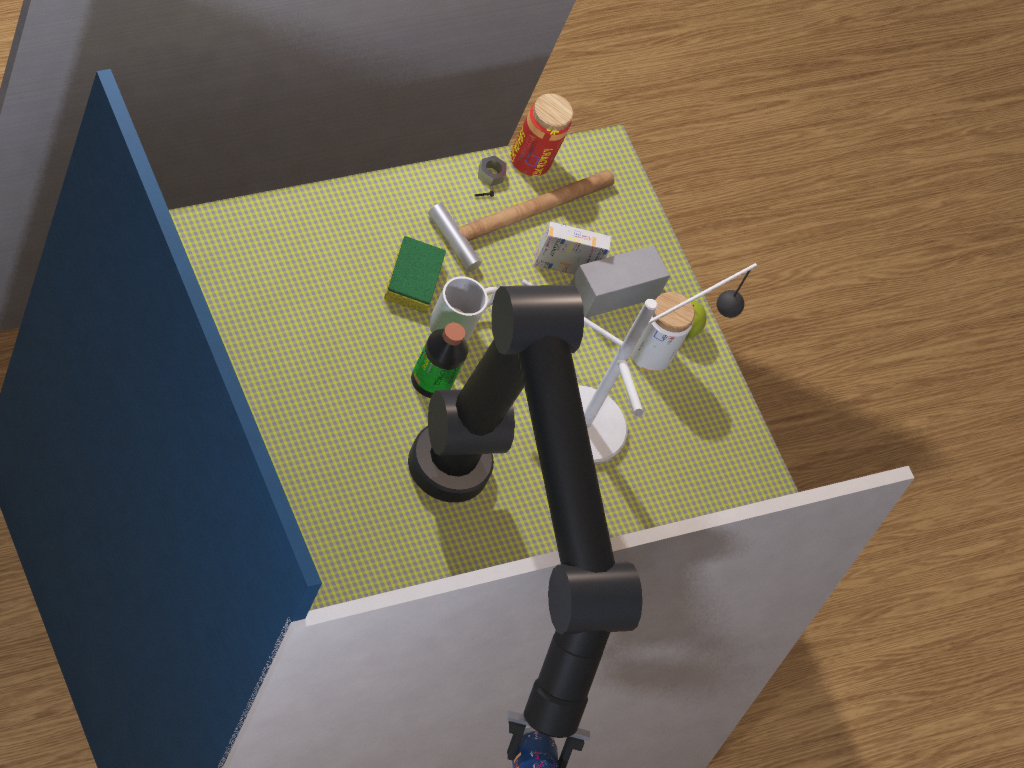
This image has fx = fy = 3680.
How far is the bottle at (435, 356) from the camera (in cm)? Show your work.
Actual span ≈ 6.1 cm
Edge pixels: (422, 350), (460, 369)
Span in pixels = √((460 - 422)² + (369 - 350)²) = 42 px
Depth = focal length × actual span / span in pixels = 3680 × 6.1 / 42 = 534.5 cm
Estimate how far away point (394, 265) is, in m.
5.393
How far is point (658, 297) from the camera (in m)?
5.358
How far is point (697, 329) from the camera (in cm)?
545.3
